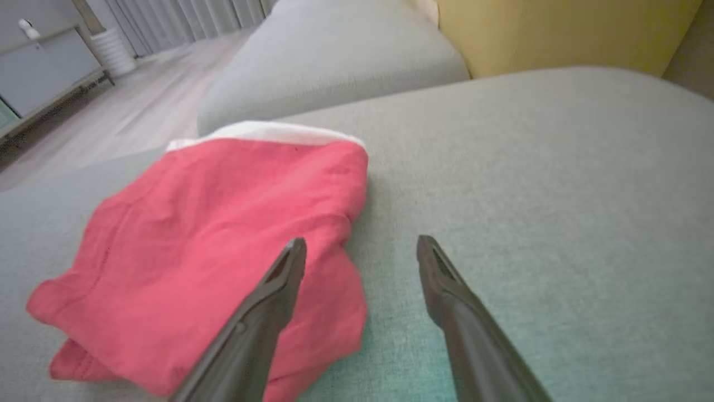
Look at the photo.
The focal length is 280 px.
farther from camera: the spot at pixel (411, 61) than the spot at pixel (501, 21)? Yes.
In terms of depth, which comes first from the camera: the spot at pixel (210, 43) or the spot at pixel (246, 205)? The spot at pixel (246, 205).
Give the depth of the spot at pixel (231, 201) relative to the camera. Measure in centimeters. 17.1 cm.
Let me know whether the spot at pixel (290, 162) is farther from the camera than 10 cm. Yes.
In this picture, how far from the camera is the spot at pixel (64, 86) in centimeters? 189.6 cm.
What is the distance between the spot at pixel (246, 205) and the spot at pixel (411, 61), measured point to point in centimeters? 46.8 cm.
